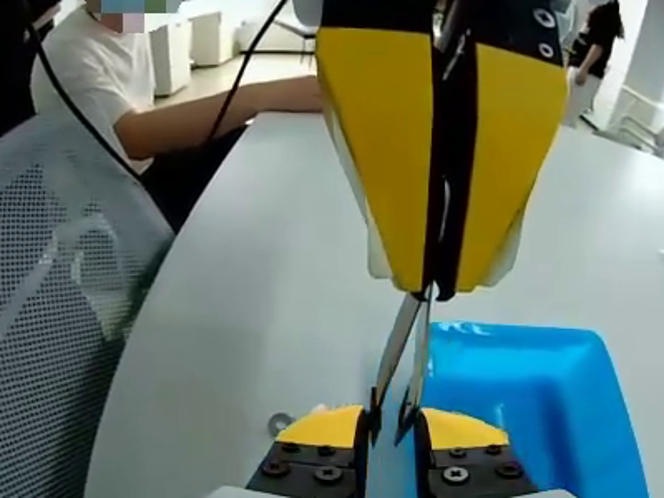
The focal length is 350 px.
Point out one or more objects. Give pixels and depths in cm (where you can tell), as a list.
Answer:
- blue container [541, 410]: 18.1 cm
- tweezers [394, 349]

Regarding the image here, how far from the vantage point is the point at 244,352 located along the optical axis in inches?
8.67

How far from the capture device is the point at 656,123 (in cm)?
203.7

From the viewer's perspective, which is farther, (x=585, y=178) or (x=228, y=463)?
(x=585, y=178)

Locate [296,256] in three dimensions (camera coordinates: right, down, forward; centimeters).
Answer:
(-3.0, 0.6, 29.0)

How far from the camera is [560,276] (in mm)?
279

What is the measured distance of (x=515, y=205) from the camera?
5.6 cm

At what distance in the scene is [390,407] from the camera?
0.19 metres

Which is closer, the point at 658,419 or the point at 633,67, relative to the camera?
the point at 658,419

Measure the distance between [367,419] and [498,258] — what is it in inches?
2.55

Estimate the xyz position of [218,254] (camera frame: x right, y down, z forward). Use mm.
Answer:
(-97, 5, 288)

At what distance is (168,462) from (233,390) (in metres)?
0.06

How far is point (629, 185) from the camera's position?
0.46 meters

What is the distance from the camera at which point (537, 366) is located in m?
0.19

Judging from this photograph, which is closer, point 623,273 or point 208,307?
point 208,307

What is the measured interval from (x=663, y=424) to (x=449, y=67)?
0.990 feet

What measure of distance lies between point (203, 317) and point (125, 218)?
113 millimetres

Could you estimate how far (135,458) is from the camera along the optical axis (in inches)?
6.19
